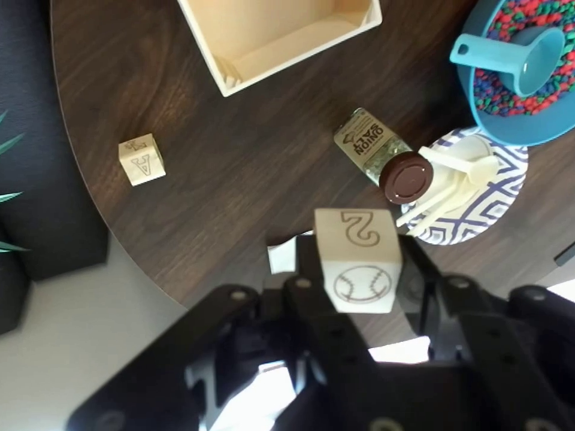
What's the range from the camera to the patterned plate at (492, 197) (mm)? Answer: It's about 496 mm away.
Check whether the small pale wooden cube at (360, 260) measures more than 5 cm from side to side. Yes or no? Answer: no
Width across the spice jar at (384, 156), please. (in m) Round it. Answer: Probably around 0.04 m.
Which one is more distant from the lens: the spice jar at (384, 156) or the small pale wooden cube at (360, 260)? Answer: The spice jar, I'd say.
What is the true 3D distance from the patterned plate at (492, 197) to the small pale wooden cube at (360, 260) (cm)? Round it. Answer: Around 41 cm.
